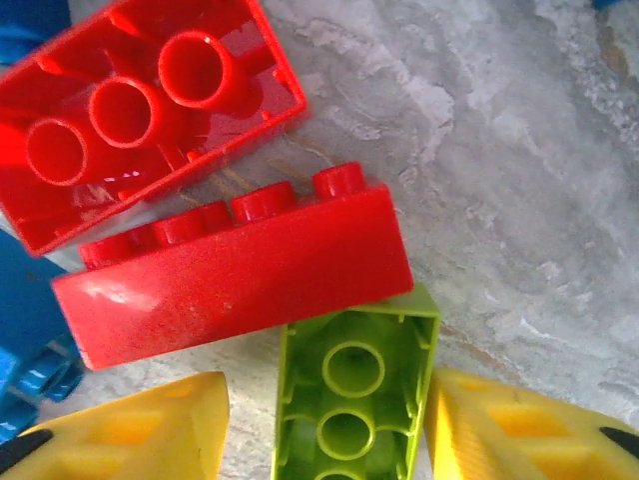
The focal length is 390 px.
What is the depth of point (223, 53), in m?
0.069
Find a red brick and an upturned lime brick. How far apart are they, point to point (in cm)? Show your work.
Red brick: pixel (235, 275), depth ≈ 7.0 cm
Upturned lime brick: pixel (354, 400), depth ≈ 8.7 cm
Offset across the image ≈ 3.7 cm
Depth offset = 8.7 - 7.0 = 1.7 cm
Straight-line distance = sqrt(offset across the image^2 + depth offset^2) = sqrt(3.7^2 + 1.7^2) = 4.1 cm
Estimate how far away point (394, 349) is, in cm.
9.1
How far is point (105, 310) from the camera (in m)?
0.072
